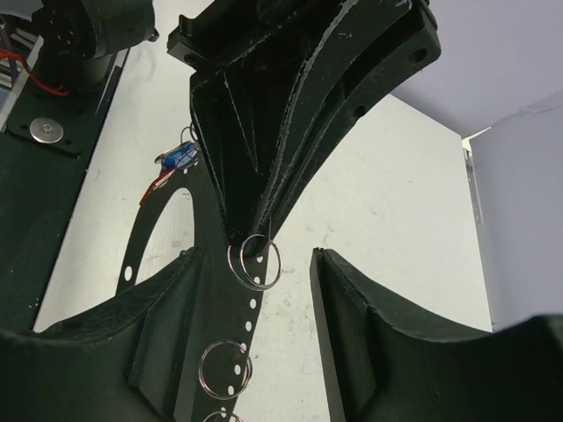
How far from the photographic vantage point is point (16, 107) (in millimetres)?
363

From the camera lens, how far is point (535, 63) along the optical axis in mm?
706

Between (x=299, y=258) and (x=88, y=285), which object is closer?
(x=88, y=285)

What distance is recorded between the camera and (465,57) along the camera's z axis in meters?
0.707

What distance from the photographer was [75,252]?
0.355 metres

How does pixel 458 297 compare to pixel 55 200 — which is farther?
pixel 458 297

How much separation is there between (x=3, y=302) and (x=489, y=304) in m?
0.762

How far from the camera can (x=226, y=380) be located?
6.11 inches

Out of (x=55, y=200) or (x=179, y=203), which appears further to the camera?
(x=179, y=203)

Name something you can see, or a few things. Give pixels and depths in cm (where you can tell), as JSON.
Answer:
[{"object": "thin silver wire keyring", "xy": [254, 262]}, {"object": "small blue-headed key", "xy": [179, 158], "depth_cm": 21.9}]

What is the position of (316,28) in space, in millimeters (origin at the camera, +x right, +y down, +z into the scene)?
(13, -68, 142)

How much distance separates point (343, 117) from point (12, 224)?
0.321m

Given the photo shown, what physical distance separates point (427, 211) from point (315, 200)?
0.265 meters

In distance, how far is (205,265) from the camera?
5.55 inches

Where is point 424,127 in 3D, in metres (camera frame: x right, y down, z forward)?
(0.298, -0.174, 0.805)

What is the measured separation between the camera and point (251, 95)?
165 millimetres

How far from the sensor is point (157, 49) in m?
0.490

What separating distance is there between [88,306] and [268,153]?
0.282 m
